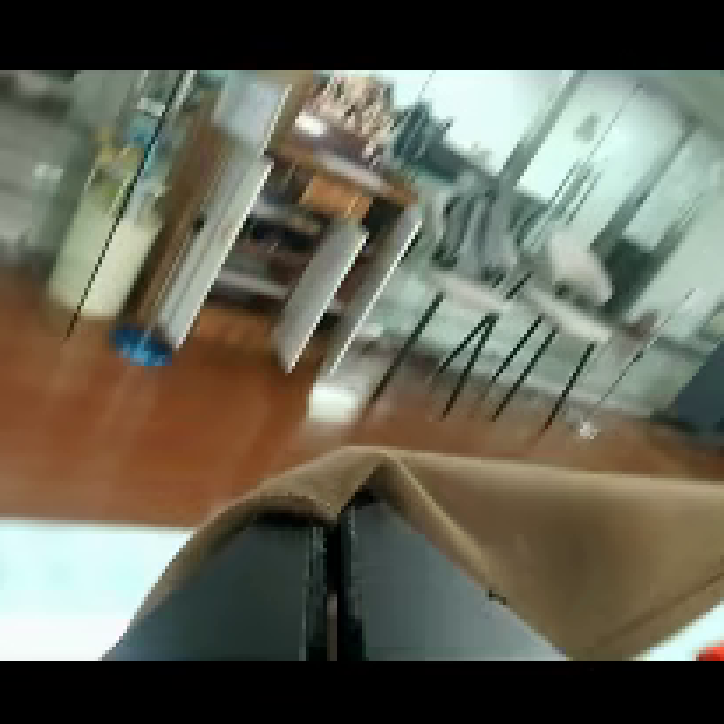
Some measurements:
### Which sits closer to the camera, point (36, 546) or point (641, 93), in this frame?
Point (36, 546).

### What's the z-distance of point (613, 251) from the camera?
11.8 feet.

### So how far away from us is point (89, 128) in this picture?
7.2 feet.

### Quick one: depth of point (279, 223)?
8.6 feet.

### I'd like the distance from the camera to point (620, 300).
12.3 feet.

